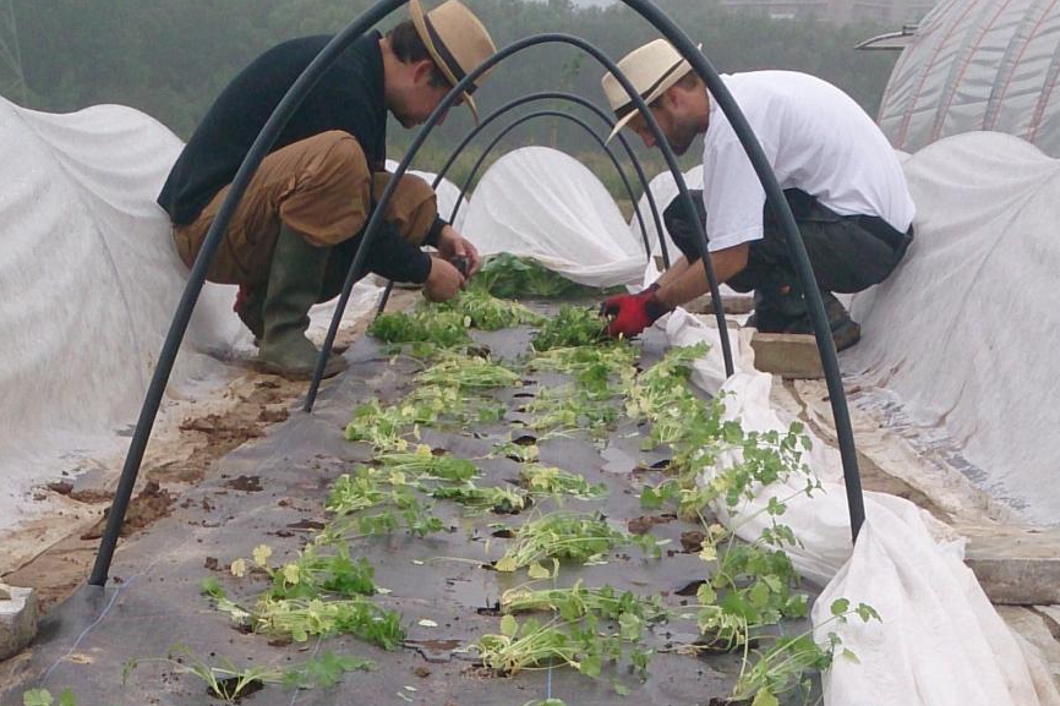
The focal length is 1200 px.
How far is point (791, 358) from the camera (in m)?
5.285
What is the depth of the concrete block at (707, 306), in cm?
696.3
